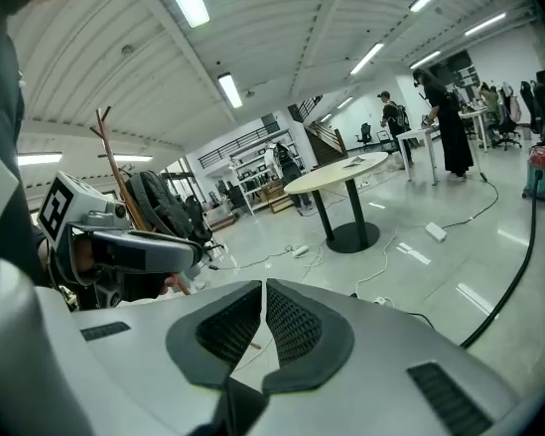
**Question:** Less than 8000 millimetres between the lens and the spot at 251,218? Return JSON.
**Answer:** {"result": true}

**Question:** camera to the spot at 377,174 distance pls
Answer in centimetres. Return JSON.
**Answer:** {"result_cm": 300.6}

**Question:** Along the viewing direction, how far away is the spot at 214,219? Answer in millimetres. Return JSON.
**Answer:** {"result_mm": 4769}

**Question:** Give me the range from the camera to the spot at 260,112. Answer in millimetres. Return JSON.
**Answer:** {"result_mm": 3833}

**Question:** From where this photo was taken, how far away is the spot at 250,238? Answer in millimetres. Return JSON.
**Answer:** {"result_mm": 2799}

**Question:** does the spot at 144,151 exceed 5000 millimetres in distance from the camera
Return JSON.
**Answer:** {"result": false}

